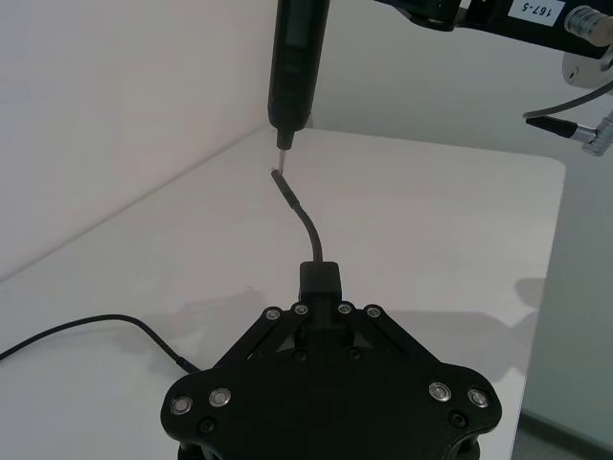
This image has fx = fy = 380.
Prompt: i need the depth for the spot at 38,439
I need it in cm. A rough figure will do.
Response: 25 centimetres

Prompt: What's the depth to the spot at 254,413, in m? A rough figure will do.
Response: 0.10 metres

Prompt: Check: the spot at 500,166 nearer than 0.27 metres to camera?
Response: no

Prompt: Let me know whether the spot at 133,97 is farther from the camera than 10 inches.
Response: yes

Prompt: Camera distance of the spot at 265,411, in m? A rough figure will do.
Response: 0.10 metres

